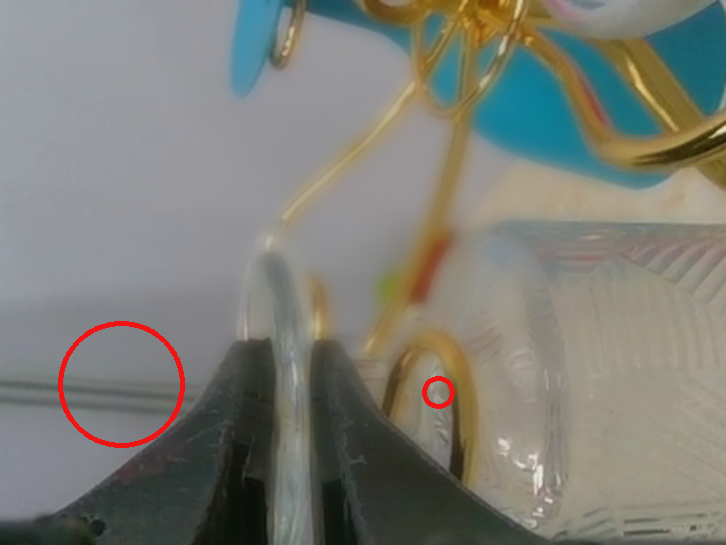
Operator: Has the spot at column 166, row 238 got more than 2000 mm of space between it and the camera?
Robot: no
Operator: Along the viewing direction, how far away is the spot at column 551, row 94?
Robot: The distance between the lens and the spot at column 551, row 94 is 299 mm.
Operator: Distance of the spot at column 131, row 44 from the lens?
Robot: The camera is separated from the spot at column 131, row 44 by 636 mm.
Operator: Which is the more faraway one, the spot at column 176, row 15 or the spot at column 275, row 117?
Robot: Of the two, the spot at column 176, row 15 and the spot at column 275, row 117, the farther is the spot at column 275, row 117.
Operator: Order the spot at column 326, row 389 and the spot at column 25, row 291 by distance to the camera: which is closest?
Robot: Comparing how far the spot at column 326, row 389 and the spot at column 25, row 291 are from the camera, the nearer is the spot at column 326, row 389.
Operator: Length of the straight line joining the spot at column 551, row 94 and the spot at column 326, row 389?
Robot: Taking depth into account, the spot at column 551, row 94 and the spot at column 326, row 389 are 212 mm apart.
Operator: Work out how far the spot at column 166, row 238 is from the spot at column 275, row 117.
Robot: The vector from the spot at column 166, row 238 to the spot at column 275, row 117 has a length of 200 mm.
